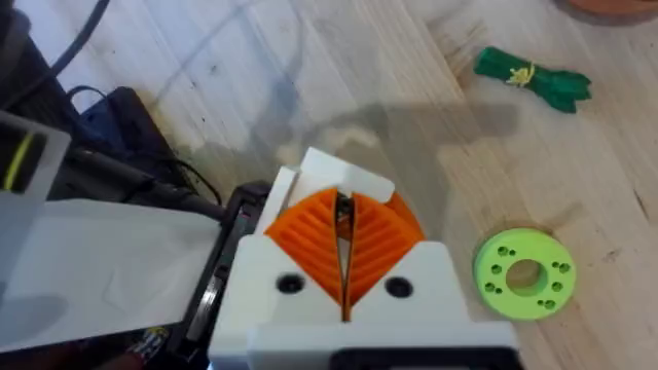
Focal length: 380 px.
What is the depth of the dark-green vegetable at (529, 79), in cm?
31.3
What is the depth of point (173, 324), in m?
0.201
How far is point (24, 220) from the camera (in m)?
0.122
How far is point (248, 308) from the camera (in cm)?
11.0
